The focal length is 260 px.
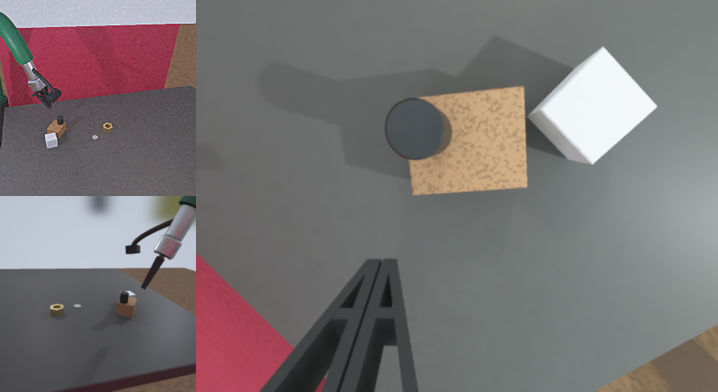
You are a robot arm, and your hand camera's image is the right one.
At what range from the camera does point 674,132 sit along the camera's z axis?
166 mm

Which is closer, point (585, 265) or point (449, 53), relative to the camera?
point (449, 53)

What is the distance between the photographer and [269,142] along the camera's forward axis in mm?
194

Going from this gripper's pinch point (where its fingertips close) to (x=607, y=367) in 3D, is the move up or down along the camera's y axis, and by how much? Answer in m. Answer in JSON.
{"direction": "down", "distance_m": 0.109}

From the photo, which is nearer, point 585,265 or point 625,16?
point 625,16

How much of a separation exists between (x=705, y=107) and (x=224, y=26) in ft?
1.067

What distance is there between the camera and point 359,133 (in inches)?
7.33

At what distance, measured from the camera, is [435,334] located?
0.215 metres

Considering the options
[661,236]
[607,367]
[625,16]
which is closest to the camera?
[625,16]

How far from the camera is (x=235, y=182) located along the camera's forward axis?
0.668ft

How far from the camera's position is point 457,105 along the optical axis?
137mm

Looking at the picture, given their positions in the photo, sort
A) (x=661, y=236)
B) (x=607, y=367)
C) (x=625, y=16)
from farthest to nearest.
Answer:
(x=607, y=367), (x=661, y=236), (x=625, y=16)

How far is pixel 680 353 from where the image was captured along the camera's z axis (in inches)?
37.20

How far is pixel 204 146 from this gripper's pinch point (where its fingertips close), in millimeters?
209

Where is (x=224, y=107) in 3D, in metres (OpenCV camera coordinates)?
(-0.174, -0.066, 0.192)

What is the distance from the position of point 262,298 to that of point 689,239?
13.44 inches

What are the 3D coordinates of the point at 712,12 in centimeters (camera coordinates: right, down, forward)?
(15.0, -10.8, 15.1)

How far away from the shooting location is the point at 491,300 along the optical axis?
0.204 m

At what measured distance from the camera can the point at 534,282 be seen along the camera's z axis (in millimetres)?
197

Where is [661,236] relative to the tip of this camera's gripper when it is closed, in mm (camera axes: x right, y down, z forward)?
(171, 0, 85)

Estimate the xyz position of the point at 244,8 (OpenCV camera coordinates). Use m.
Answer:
(-0.145, -0.128, 0.176)

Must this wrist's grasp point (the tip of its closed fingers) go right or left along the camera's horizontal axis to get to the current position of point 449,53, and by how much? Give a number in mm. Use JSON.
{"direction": "right", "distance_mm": 22}

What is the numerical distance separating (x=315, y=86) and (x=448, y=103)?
0.109 meters

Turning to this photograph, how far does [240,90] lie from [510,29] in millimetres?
196

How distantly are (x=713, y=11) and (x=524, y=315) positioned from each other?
231mm

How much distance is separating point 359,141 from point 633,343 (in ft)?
0.852
